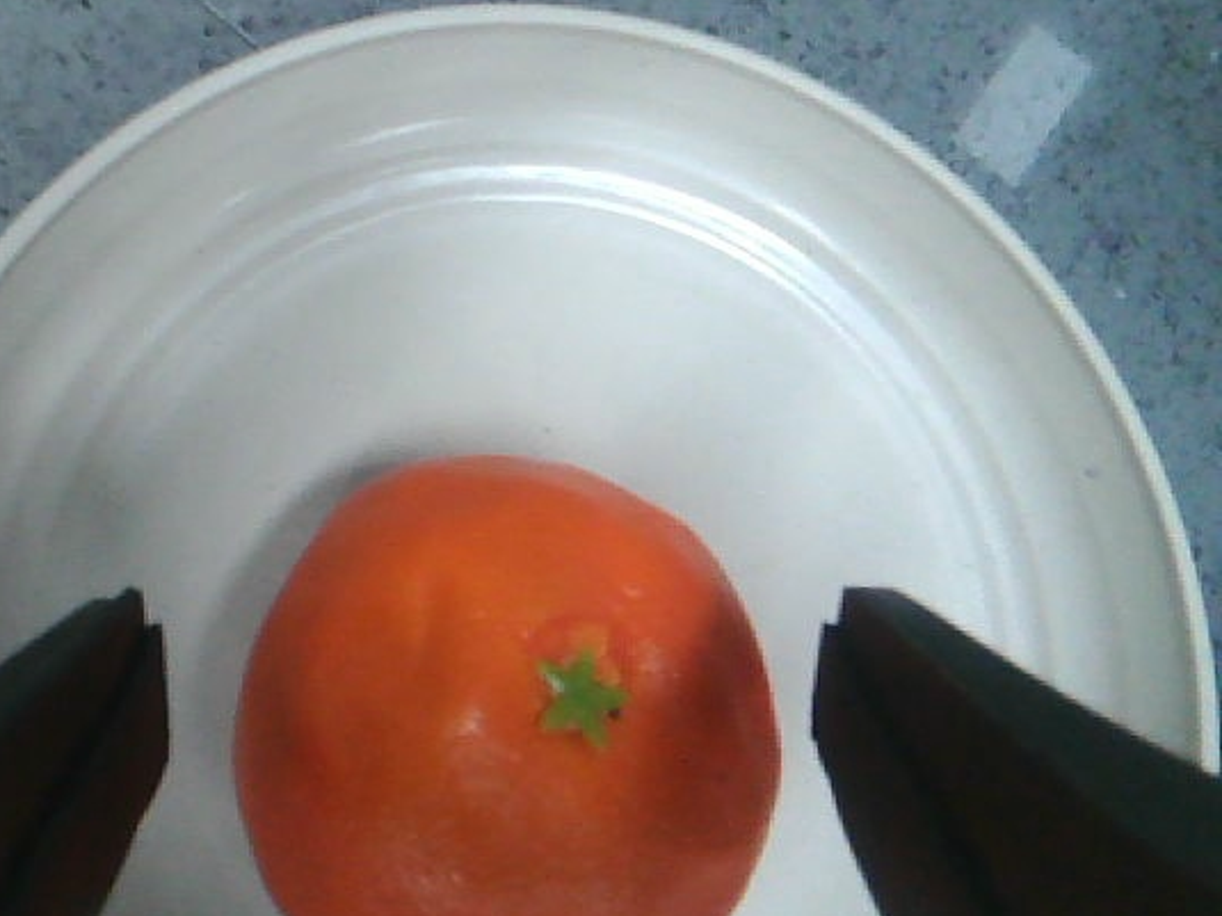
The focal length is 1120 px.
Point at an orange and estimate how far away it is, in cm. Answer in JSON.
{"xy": [510, 725], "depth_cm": 12.1}
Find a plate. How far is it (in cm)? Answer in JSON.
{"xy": [515, 204], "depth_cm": 20.0}
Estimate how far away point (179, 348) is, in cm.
18.5
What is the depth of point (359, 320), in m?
0.193
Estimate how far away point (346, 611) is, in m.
0.129
